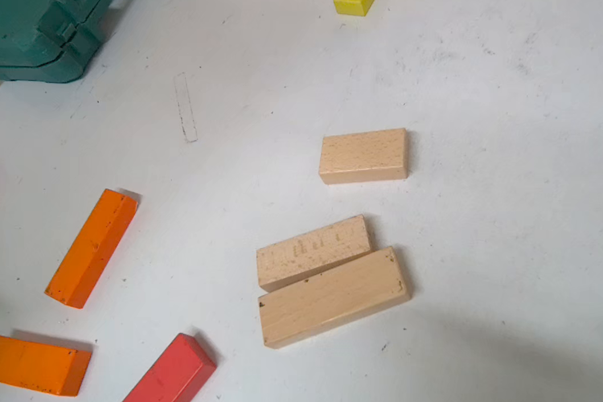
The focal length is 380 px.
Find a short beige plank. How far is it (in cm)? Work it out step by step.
Position in the image: (369, 156)
Opposite edges: (320, 159), (407, 153)
Size in the image = √((407 − 320)² + (159 − 153)²) = 87 px
Physical size ≈ 6.1 cm
Distance from the camera = focal length × physical size / size in the image = 380 × 6.1 / 87 = 26.6 cm
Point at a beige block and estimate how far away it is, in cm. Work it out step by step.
Position in the image: (361, 287)
Opposite edges: (261, 325), (401, 272)
Size in the image = √((401 − 261)² + (325 − 272)²) = 150 px
Physical size ≈ 9.0 cm
Distance from the camera = focal length × physical size / size in the image = 380 × 9.0 / 150 = 22.8 cm
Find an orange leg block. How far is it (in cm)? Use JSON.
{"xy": [81, 267], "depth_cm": 30.3}
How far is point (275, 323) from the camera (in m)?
0.233
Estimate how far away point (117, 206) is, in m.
0.319
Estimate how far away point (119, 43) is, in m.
0.449
